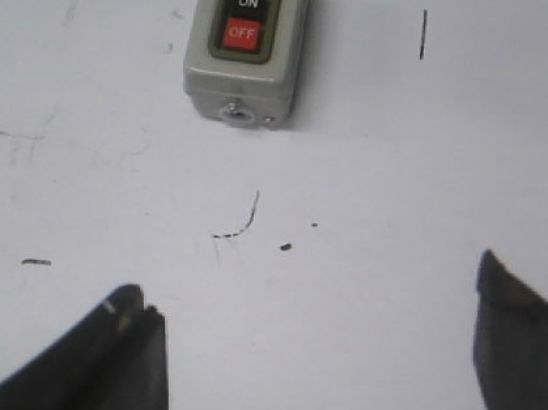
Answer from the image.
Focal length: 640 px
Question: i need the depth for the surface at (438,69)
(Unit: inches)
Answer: 15.2 in

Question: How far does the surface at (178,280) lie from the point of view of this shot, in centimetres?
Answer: 34.6 cm

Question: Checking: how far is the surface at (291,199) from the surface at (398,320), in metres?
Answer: 0.087 m

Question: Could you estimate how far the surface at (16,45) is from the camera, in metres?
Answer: 0.396 m

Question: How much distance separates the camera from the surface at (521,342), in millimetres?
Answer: 94 mm

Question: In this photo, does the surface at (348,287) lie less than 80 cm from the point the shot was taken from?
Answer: yes

